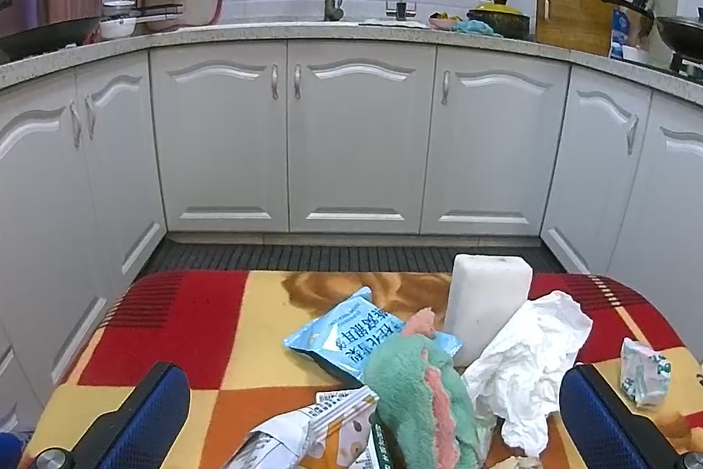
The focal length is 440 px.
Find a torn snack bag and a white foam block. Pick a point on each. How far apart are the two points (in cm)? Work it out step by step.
Torn snack bag: pixel (280, 465), depth ≈ 14.8 cm
White foam block: pixel (489, 307), depth ≈ 32.0 cm
Difference in the image plane ≈ 12.5 cm
Depth difference = 32.0 - 14.8 = 17.2 cm
Distance = √(difference in the image plane² + depth difference²) = √(12.5² + 17.2²) = 21.3 cm
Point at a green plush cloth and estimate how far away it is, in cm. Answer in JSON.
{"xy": [428, 418], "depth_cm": 22.1}
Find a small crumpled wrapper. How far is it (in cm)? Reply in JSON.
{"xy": [644, 372], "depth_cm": 29.7}
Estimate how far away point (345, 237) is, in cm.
155.6
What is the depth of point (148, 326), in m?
0.368
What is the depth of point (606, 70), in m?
1.071
